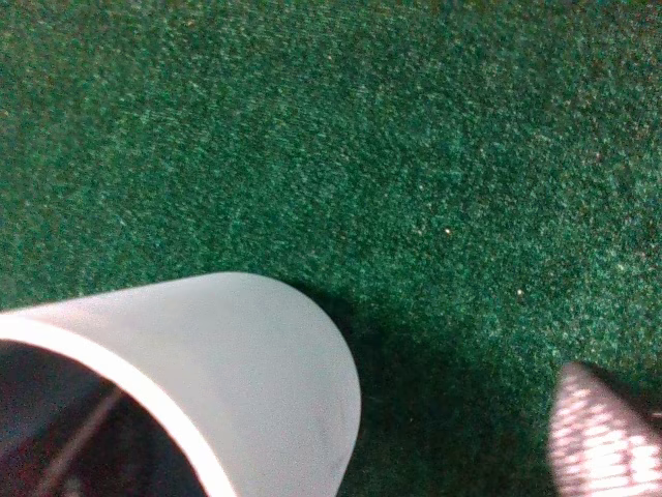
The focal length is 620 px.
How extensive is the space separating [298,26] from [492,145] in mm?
63

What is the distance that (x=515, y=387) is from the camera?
0.167 m

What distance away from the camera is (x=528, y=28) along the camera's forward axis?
163 millimetres

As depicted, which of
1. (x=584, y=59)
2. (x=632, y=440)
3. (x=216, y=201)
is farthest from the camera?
(x=216, y=201)

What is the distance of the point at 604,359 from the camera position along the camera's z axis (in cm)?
16.2

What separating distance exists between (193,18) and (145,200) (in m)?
0.054

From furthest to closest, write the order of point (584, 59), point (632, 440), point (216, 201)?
point (216, 201) > point (584, 59) > point (632, 440)

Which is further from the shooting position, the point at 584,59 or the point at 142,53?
the point at 142,53

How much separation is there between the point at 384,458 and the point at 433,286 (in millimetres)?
50

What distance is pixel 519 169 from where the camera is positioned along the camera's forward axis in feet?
0.538

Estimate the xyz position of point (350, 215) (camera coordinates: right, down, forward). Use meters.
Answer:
(0.006, -0.010, 0.173)

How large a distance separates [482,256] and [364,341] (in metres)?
0.040

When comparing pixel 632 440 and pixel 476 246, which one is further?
pixel 476 246

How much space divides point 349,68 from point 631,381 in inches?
4.35

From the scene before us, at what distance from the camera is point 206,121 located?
181 mm

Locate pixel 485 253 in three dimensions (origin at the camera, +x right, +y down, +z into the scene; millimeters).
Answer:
(42, 0, 166)

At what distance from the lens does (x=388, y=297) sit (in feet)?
0.564

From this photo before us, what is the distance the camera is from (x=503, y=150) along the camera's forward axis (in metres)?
0.164

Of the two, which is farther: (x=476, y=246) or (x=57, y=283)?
(x=57, y=283)

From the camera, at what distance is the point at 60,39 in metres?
0.188

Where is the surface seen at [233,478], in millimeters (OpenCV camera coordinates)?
(-11, 27, 75)

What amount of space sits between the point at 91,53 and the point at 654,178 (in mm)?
160

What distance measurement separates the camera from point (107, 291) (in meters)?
0.189
